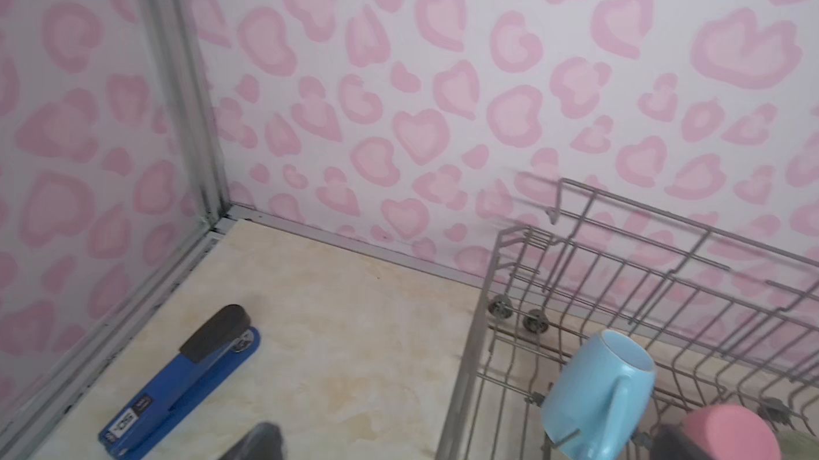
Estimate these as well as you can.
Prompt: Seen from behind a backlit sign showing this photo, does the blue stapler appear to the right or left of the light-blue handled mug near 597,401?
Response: Right

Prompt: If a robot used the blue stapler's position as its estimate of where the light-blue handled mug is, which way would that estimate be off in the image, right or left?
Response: Left

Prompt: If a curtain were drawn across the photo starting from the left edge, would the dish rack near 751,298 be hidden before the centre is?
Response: No

